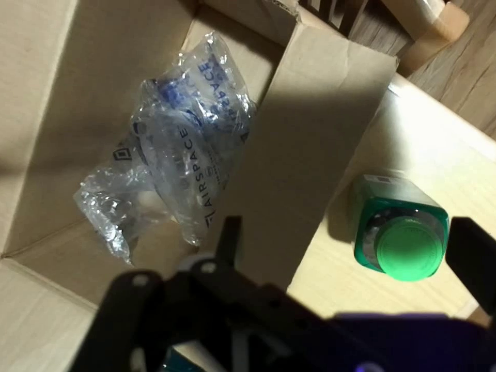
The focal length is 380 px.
<question>To centre the bright green lid in the shot, which way should the camera pan, left or right?</question>
<answer>right</answer>
<question>A card covers exactly one half of the image, right or left. Which half must it be if the part of the box at x=53, y=58 is showing?</question>
<answer>right</answer>
